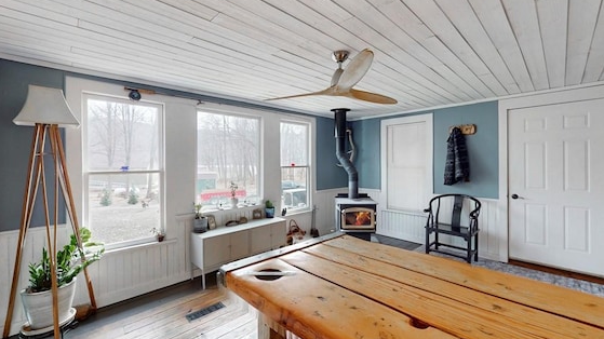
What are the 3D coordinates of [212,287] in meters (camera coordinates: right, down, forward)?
(-1.01, 1.33, 3.04)

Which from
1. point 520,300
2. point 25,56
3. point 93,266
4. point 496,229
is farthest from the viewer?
point 496,229

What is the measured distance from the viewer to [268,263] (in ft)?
4.42

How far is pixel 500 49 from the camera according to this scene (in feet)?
6.58

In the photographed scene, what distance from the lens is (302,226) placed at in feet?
15.0

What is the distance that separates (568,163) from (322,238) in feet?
11.4

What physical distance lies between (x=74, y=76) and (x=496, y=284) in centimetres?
346

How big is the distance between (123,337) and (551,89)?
5.14 metres

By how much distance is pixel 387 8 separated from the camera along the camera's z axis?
145 centimetres

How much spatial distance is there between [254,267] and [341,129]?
3.34 m

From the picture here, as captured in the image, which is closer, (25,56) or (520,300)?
(520,300)

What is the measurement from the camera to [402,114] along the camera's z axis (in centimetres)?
458

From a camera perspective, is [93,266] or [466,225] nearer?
[93,266]

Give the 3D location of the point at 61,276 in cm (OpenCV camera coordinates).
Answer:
(-190, 84, 214)

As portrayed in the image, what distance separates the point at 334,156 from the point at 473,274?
3.98 meters

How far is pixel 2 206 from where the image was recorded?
218 centimetres

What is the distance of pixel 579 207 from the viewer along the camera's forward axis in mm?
3146

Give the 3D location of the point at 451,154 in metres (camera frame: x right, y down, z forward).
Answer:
(2.21, -0.22, 3.92)

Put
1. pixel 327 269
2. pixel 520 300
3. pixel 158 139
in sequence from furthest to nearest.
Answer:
pixel 158 139 → pixel 327 269 → pixel 520 300

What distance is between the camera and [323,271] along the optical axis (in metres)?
1.24

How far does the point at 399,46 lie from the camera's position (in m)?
1.95

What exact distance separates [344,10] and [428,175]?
3.56 meters

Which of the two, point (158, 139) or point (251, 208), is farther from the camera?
point (251, 208)
